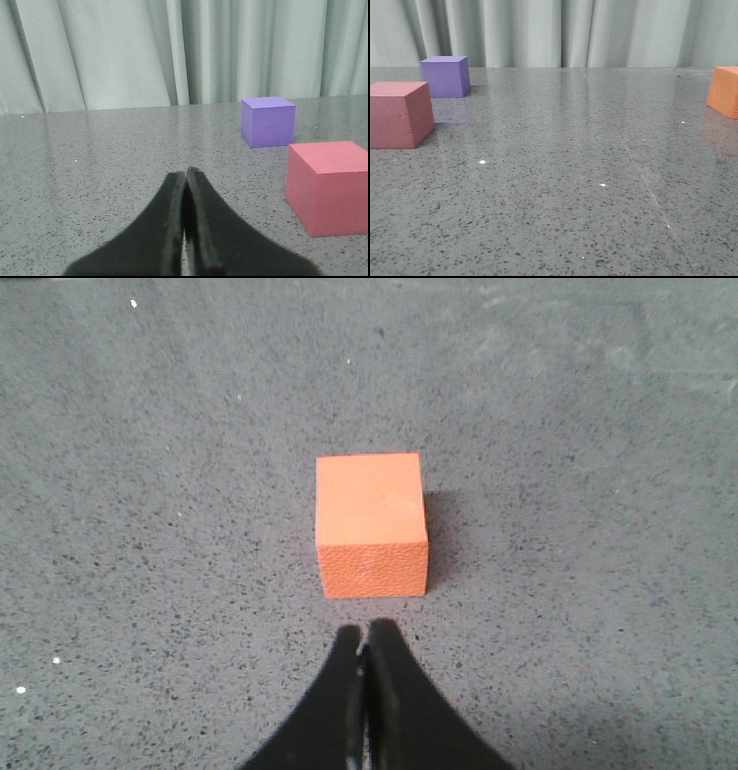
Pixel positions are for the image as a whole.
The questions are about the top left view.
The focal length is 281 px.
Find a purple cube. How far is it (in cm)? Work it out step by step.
Location: (268, 121)
Edges: (241, 122), (294, 122)
Apparent span = 294 - 241 = 53 px
Actual span ≈ 8.0 cm
Distance from the camera = focal length * actual span / apparent span = 281 * 8.0 / 53 = 42.4 cm
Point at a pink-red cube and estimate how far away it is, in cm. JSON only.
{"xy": [329, 186], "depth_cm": 21.8}
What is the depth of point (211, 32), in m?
0.612
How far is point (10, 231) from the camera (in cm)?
26.1
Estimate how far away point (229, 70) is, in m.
0.670
